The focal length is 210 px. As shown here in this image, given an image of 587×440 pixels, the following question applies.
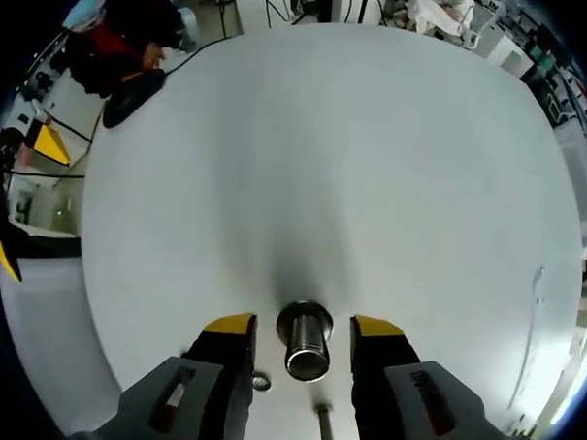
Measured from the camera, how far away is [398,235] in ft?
0.471

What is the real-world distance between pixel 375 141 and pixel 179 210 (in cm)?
17.7

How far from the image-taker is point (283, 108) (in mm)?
169

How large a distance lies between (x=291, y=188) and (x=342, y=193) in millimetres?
39

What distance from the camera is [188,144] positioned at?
0.550ft

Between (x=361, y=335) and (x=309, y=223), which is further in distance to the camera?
(x=309, y=223)

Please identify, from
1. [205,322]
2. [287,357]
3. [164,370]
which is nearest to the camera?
[164,370]

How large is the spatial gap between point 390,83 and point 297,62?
0.106 metres

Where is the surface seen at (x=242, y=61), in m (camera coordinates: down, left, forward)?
(-0.192, 0.061, 0.188)

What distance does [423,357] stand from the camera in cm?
12.1

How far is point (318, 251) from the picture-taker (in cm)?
14.4

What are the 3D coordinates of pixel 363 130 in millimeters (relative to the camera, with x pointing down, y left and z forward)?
(-79, -61, 162)

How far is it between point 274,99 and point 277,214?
114 millimetres

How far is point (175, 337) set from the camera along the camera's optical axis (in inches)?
5.34

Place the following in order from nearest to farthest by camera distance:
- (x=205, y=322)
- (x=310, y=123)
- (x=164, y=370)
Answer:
(x=164, y=370), (x=205, y=322), (x=310, y=123)

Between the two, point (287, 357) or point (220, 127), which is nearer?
point (287, 357)

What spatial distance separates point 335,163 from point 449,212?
0.113 m

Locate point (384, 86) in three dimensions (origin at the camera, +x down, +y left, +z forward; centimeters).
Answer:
(-14.6, -9.8, 17.3)

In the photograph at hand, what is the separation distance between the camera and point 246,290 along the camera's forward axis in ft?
0.464

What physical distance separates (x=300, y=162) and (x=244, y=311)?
0.122 meters

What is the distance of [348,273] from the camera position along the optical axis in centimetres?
14.0

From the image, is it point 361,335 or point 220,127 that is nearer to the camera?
point 361,335

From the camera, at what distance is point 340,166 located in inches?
6.14
